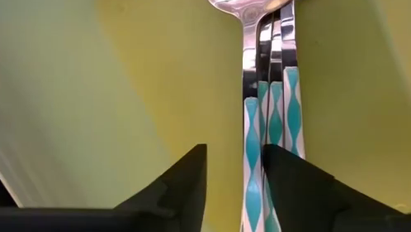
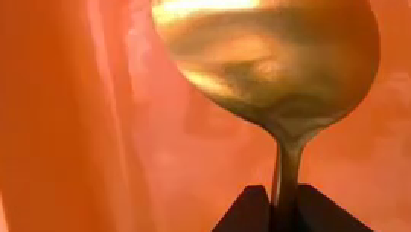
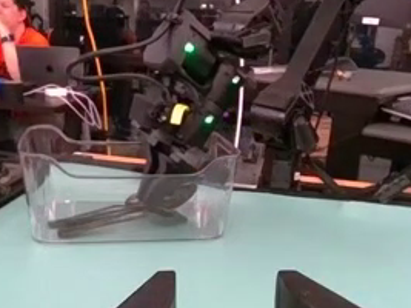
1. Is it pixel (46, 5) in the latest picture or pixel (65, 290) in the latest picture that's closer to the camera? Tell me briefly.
Pixel (65, 290) in the latest picture is nearer.
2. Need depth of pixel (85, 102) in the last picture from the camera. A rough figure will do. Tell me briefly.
Estimated at 2.44 m.
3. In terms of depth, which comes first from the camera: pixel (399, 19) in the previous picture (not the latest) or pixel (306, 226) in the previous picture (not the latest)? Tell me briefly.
The closer one is pixel (306, 226) in the previous picture (not the latest).
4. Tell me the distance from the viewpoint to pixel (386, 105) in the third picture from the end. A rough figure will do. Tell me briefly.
I'd estimate 0.10 m.
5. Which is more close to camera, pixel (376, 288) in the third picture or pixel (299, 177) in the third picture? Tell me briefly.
The nearer one is pixel (376, 288) in the third picture.
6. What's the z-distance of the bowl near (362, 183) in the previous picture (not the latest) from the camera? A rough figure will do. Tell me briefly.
Its depth is about 0.18 m.
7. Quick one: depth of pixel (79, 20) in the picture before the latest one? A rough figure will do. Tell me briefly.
0.18 m.
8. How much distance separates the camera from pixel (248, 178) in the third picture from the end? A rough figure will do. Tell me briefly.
Estimated at 0.10 m.
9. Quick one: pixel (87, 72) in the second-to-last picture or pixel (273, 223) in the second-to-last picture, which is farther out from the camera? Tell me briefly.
Pixel (87, 72) in the second-to-last picture, by depth.
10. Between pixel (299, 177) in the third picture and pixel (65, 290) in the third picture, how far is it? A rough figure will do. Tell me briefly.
They're about 0.46 m apart.
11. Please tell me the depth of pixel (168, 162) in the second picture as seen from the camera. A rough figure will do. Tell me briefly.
Somewhere near 0.19 m.
